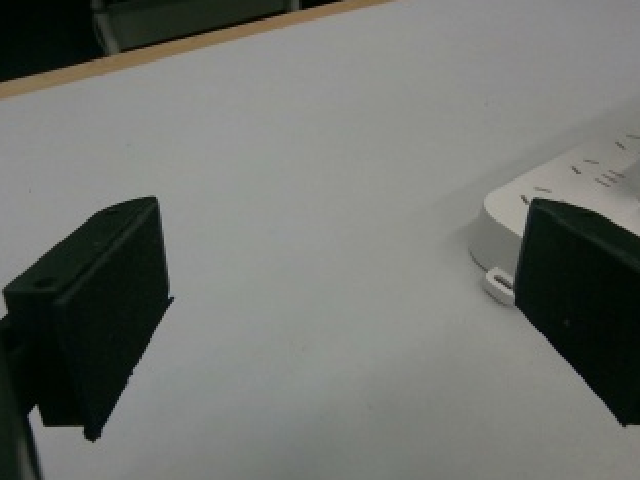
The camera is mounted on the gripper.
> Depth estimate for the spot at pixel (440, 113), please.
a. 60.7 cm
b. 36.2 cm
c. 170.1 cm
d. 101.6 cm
b
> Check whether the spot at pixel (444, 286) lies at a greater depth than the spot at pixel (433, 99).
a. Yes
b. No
b
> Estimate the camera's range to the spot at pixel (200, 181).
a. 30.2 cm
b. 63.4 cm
a
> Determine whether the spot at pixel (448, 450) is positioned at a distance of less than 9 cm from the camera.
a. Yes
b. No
b
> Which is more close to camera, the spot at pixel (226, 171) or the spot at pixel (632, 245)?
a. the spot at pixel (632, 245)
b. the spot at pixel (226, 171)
a
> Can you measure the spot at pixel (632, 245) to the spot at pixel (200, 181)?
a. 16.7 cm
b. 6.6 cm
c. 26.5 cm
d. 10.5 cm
c
